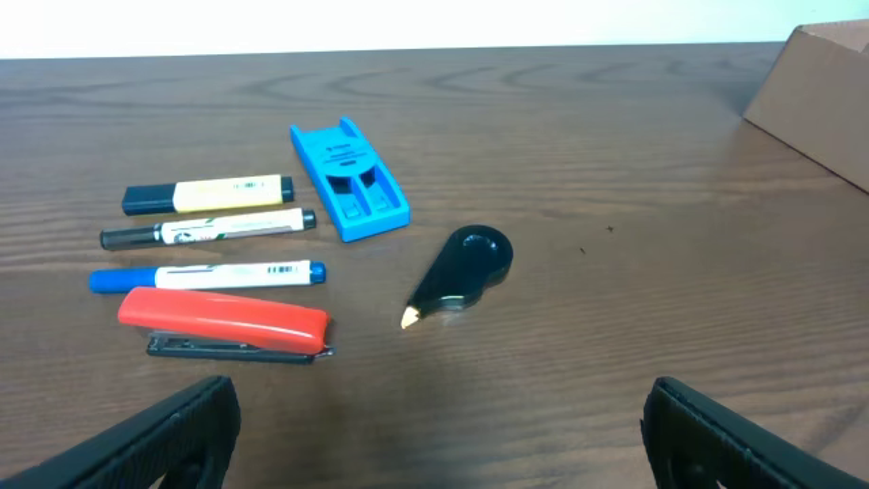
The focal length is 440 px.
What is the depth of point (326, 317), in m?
0.241
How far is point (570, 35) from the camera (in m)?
0.629
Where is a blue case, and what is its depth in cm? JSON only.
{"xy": [355, 182], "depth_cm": 33.2}
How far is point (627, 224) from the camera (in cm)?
35.3
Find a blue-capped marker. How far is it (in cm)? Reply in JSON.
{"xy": [279, 273], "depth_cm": 27.7}
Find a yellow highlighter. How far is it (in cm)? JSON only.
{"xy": [194, 196], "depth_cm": 32.0}
